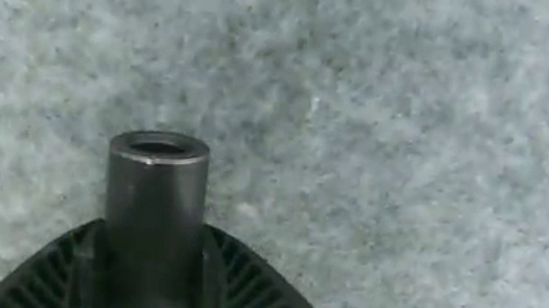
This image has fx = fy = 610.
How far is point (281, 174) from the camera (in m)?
0.134
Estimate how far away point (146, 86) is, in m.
0.129
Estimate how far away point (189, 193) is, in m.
0.112
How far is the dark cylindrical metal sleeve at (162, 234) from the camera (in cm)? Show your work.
Actual size ~ 1.8 cm
Opposite edges: (107, 230), (200, 238)
Apparent size = sqrt((200 - 107)**2 + (238 - 230)**2) = 93 px
Distance from the camera = focal length * actual size / apparent size = 610 * 1.8 / 93 = 11.8 cm
